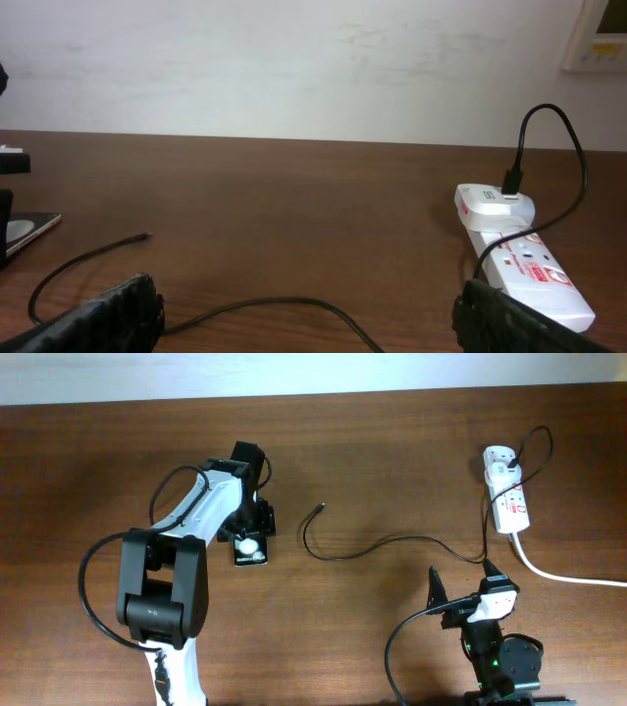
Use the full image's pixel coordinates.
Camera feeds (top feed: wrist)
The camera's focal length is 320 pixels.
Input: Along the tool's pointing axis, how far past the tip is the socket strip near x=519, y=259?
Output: Something like 17.2 cm.
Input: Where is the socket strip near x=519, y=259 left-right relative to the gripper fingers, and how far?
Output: 20.0 cm right, more or less.
